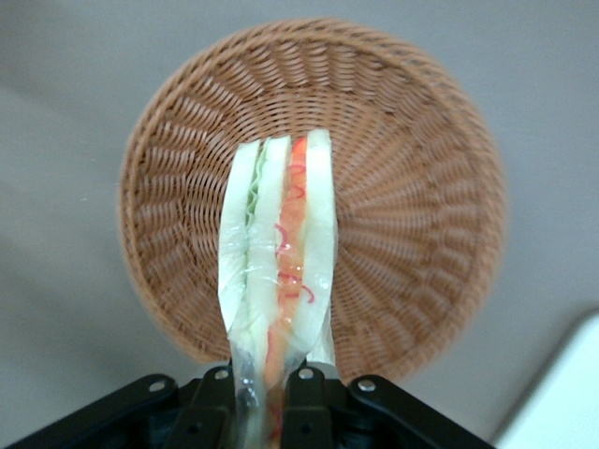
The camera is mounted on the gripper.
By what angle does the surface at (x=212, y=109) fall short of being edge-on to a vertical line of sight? 29 deg
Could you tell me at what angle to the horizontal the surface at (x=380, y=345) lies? 57 deg
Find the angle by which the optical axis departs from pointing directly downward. 12 deg
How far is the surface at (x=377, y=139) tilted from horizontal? 5 deg
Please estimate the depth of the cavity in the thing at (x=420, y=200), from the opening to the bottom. 4 centimetres
